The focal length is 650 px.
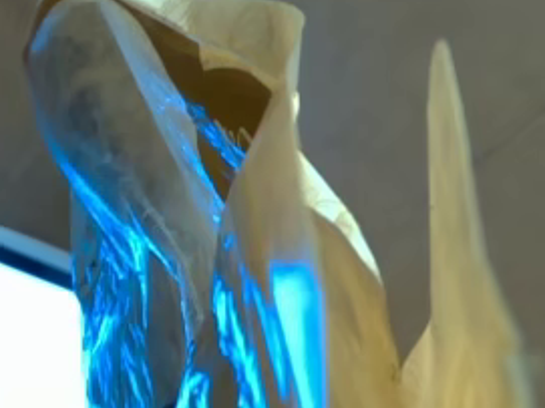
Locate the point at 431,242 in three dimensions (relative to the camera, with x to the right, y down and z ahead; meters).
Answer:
(0.069, 0.016, 0.281)

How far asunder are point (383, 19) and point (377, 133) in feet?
0.154

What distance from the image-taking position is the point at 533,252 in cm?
27.4

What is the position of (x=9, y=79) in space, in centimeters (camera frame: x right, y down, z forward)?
(-11.2, -5.3, 27.9)

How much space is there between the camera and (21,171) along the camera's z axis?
31.0 centimetres

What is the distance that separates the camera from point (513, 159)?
0.250 m

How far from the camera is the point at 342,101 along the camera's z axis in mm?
251

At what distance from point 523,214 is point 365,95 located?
0.083 metres

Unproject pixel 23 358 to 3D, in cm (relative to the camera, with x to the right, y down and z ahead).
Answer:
(-8.5, 5.3, 22.4)

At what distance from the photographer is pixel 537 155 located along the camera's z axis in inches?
9.71

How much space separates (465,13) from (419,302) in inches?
5.52

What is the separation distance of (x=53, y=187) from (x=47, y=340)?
10.3 centimetres

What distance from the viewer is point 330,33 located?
236 mm

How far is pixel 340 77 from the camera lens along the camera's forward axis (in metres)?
0.245

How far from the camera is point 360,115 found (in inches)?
9.96

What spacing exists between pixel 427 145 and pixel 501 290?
0.270ft

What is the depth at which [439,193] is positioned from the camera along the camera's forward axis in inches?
10.51

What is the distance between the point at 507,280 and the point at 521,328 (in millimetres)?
30
